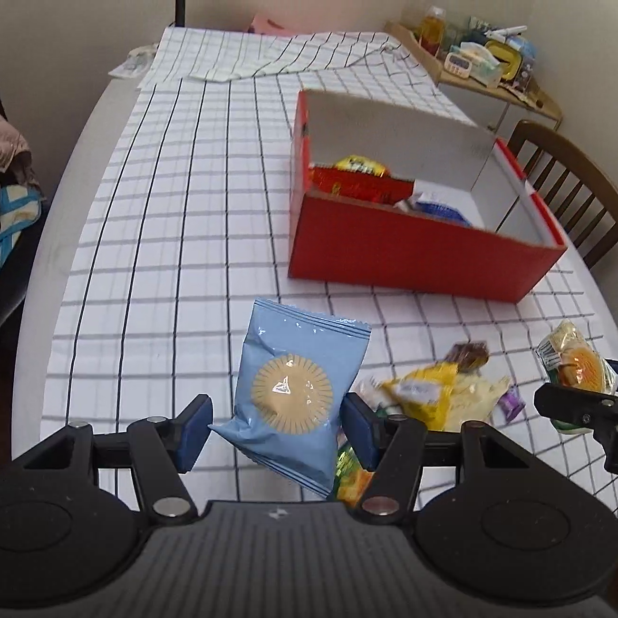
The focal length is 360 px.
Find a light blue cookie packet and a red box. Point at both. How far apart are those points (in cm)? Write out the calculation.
Light blue cookie packet: pixel (300, 359), depth ≈ 15.7 cm
Red box: pixel (342, 239), depth ≈ 29.4 cm
Gap in the image plane ≈ 9.6 cm
Depth gap = 29.4 − 15.7 = 13.7 cm
Straight-line distance = √(gap in the image plane² + depth gap²) = √(9.6² + 13.7²) = 16.7 cm
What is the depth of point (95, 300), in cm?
31.8
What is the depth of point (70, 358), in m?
0.284
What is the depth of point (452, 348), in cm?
30.7
